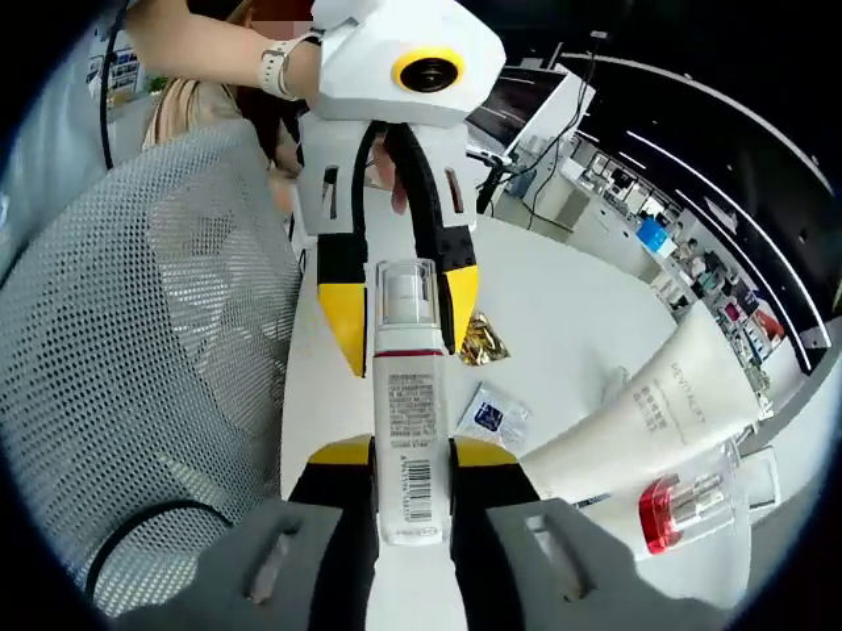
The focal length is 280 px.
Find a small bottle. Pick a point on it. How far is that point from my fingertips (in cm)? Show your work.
Where the fingertips would meet: at (440, 428), depth ≈ 12.8 cm
Small bottle: at (411, 421), depth ≈ 9.4 cm
Forward = object depth - fingertip depth = 9.4 - 12.8 = -3.4 cm
Right of the fingertips ≈ -1.4 cm
Down from the fingertips ≈ -1.7 cm
Distance = √(forward² + right² + down²) = √((-3.4)² + (-1.4)² + (-1.7)²) = 4.1 cm
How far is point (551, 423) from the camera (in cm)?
23.9
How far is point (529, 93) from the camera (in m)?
0.410
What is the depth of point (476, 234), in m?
0.471
